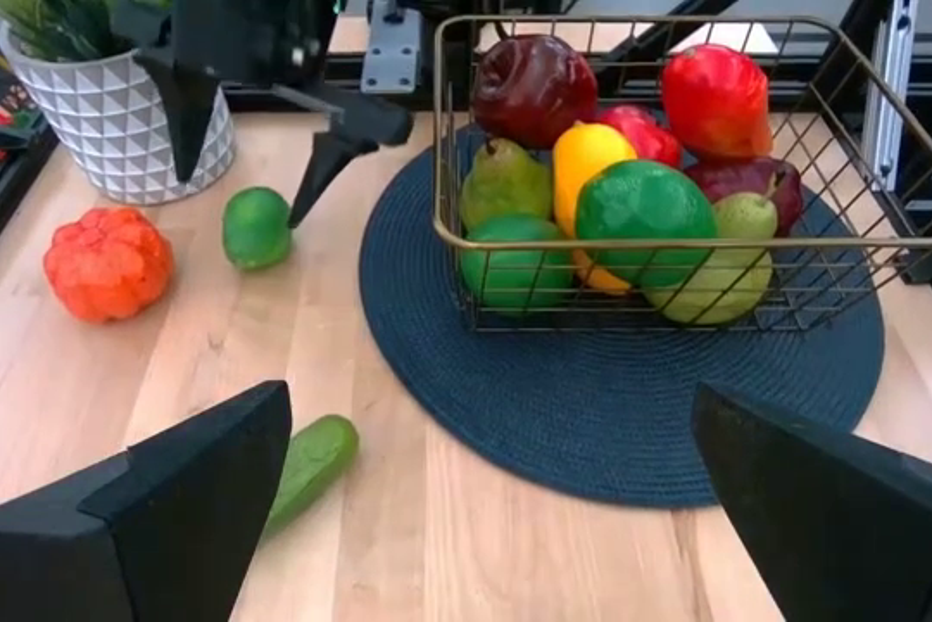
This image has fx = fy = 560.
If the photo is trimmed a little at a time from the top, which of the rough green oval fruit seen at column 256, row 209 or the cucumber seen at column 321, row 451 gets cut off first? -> the rough green oval fruit
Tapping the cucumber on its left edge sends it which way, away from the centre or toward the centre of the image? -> toward the centre
